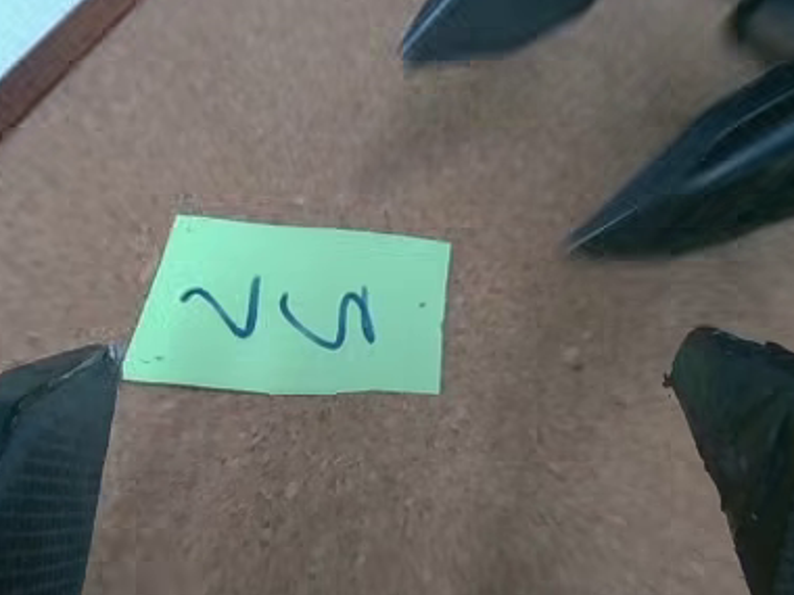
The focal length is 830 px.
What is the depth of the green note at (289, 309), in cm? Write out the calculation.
Actual span ≈ 7.5 cm
Edge pixels: (148, 297), (442, 323)
Apparent span = √((442 − 148)² + (323 − 297)²) = 295 px
Depth = focal length × actual span ÷ apparent span = 830 × 7.5 ÷ 295 = 21.1 cm
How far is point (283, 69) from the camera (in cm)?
26.6
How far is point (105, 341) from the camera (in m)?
0.204
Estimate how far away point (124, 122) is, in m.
0.253
